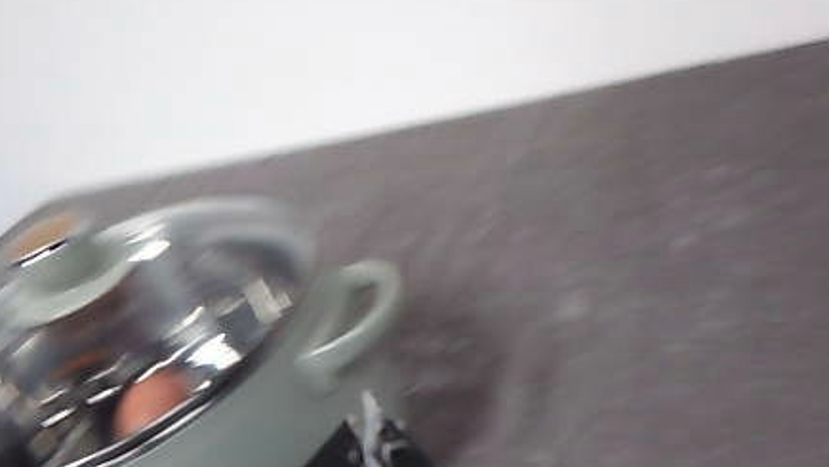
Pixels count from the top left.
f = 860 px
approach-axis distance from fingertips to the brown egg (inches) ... 11.7
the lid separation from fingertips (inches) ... 16.8
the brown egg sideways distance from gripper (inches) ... left by 4.4
